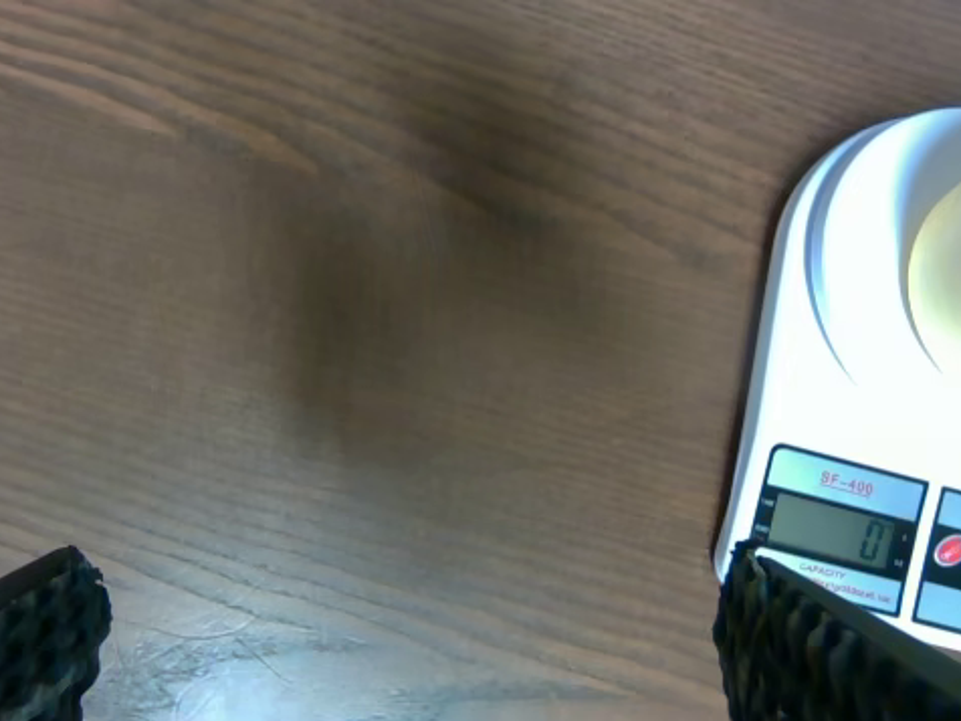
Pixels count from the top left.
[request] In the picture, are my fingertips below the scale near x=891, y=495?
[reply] Yes.
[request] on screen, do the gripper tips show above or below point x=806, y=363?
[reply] Below.
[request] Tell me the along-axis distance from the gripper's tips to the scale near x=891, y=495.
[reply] Roughly 5.5 in.
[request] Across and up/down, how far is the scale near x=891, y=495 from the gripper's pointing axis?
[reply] 7.5 in to the right; 3.5 in down.
